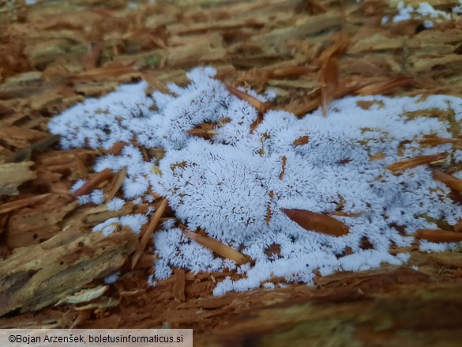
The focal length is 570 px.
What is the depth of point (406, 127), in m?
0.12
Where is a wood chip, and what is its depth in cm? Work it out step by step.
Location: (317, 222)
Opposite edges: (280, 209), (348, 231)
Size in pixels = √((348 - 280)² + (231 - 209)²) = 71 px
Actual size ≈ 1.5 cm
Distance from the camera = focal length · actual size / size in pixels = 570 · 1.5 / 71 = 12.0 cm
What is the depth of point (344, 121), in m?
0.12
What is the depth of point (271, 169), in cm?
12.4
